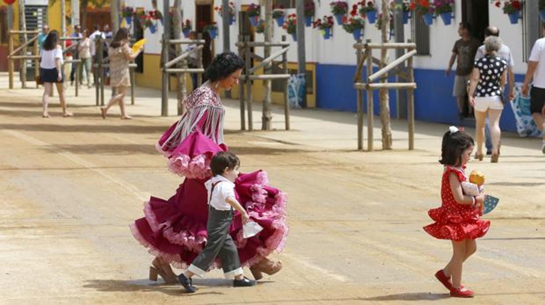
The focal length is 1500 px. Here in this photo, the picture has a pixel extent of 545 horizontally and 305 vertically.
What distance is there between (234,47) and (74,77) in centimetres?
1019

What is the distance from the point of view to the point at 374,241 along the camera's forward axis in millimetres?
11586

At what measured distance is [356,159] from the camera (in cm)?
1902

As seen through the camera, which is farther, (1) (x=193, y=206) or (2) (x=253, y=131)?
(2) (x=253, y=131)

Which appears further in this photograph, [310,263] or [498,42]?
[498,42]

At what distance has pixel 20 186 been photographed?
51.1ft

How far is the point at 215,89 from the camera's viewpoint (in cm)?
989

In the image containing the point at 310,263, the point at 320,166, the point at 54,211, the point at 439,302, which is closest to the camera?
the point at 439,302

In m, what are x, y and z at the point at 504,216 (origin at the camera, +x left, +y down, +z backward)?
(-2.05, 0.57, -13.30)

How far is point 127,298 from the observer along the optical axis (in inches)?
359

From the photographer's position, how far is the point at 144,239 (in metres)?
9.63

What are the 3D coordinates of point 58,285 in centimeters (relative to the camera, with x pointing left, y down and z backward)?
(136, 84, -954)

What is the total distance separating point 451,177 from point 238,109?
22.9 meters

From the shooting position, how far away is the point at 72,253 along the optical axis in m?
11.0

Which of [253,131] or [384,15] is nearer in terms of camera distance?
[384,15]

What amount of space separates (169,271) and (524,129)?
13.8 m

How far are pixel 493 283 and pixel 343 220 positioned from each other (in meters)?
3.48

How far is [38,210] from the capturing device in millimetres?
13609

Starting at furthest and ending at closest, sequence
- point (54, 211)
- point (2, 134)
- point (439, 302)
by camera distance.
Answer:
1. point (2, 134)
2. point (54, 211)
3. point (439, 302)

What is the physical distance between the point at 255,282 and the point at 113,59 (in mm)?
18615

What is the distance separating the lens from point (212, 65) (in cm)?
991

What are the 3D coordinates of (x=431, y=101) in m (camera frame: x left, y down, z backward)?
(-2.86, -0.91, -27.03)

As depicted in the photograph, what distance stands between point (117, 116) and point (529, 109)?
932 cm
